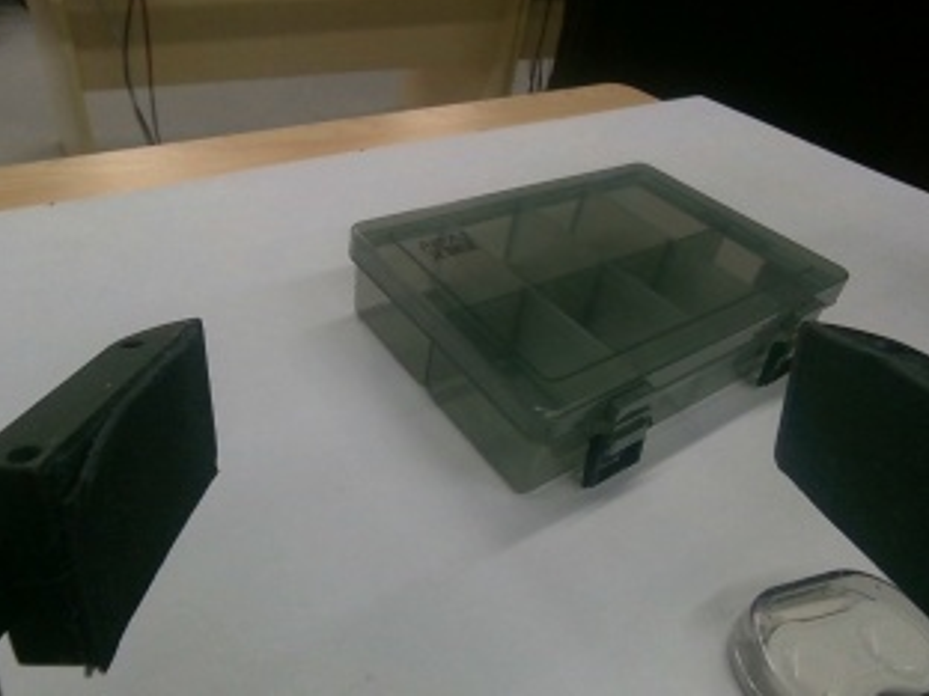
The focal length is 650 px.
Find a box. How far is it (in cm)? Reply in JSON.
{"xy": [576, 301], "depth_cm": 27.3}
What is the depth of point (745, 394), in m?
0.300
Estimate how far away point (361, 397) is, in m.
0.271
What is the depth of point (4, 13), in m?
2.734
